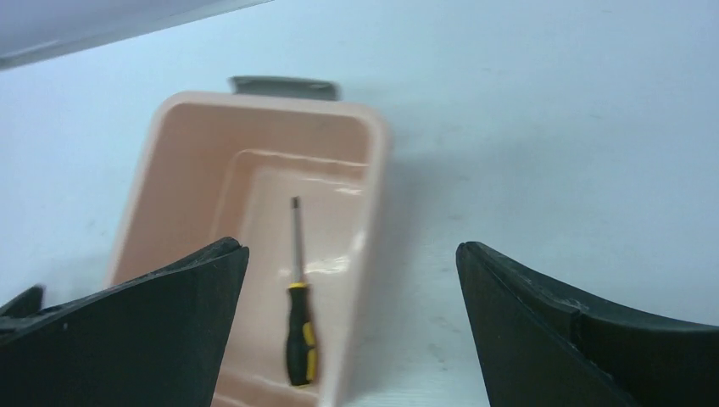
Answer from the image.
What's the camera's distance to the screwdriver at (298, 297)? Answer in cm. A rough figure will do. Say it as you would aloud.

Forty centimetres.

What's the camera's distance to the bin at (272, 127)? Answer in cm. A rough figure will do. Say it as you would aloud.

Thirty-four centimetres.

What's the camera's distance to point (50, 283)? Answer in cm. A rough figure will do. Say it as you would aloud.

Fifty centimetres.

